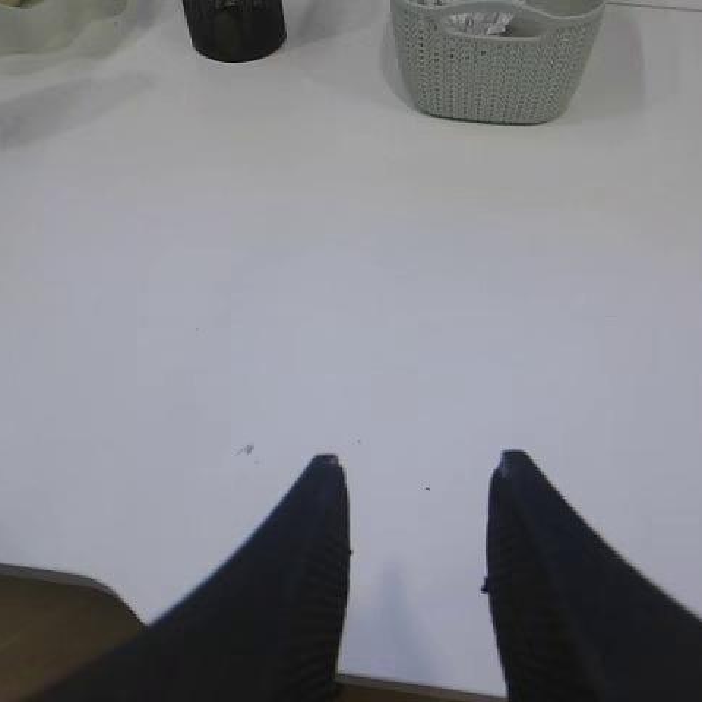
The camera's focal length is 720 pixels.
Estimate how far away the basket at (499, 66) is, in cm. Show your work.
Real size ~ 13.4 cm
Edge pixels: (398, 62), (587, 62)
Size in the image = 587 - 398 = 189 px
Distance from the camera = focal length * real size / size in the image = 720 * 13.4 / 189 = 51.0 cm
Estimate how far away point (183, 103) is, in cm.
55.7
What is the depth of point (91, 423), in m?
0.38
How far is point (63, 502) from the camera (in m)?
0.35
